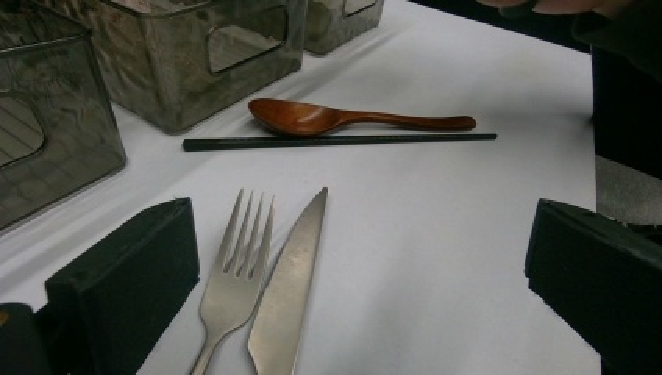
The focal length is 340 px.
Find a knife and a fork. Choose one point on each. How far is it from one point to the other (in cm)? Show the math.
Knife: pixel (274, 338), depth ≈ 14.0 cm
Fork: pixel (238, 271), depth ≈ 16.3 cm
Difference across the image ≈ 3.1 cm
Depth difference = 16.3 - 14.0 = 2.3 cm
Straight-line distance = sqrt(difference across the image^2 + depth difference^2) = sqrt(3.1^2 + 2.3^2) = 3.9 cm
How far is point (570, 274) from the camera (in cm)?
7.1
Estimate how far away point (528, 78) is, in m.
0.38
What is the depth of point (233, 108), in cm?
25.6
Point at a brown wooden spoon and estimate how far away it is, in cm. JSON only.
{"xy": [295, 119], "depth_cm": 23.4}
